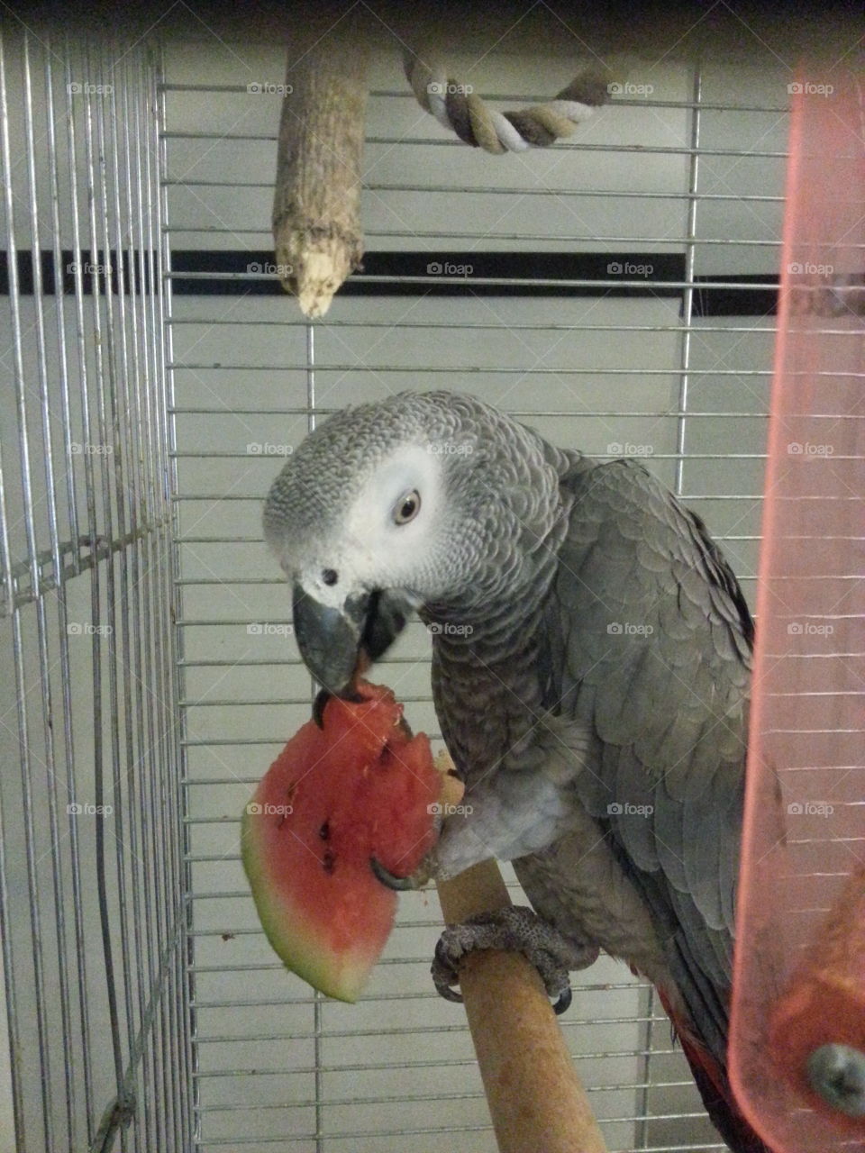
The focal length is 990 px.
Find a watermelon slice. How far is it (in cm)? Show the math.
Position in the image: (338, 839)
Opposite edges: (305, 979), (375, 686)
Size in the image = sqrt((375 - 305)**2 + (979 - 686)**2) = 301 px
Physical size ~ 9.9 cm
Distance = focal length * physical size / size in the image = 990 * 9.9 / 301 = 32.6 cm
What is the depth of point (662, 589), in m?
0.284
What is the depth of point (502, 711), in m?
0.308
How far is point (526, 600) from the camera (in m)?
0.293
